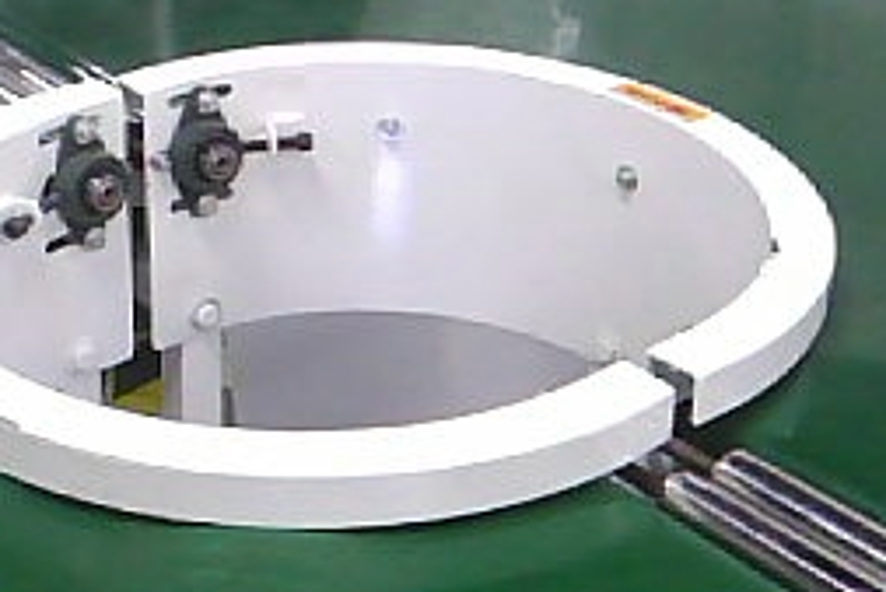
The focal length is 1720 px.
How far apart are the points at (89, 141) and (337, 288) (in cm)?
27.7
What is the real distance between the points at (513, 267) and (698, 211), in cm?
20.5
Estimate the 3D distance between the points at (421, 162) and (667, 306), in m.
0.23
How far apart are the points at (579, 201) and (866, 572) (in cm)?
51.7
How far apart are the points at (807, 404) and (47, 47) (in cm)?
79.2
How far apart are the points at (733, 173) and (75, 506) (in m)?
0.56
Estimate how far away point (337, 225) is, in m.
1.42
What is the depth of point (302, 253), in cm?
143.7
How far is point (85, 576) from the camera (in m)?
0.84
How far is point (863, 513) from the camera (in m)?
0.92
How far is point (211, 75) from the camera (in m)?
1.35
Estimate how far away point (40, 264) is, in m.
1.29
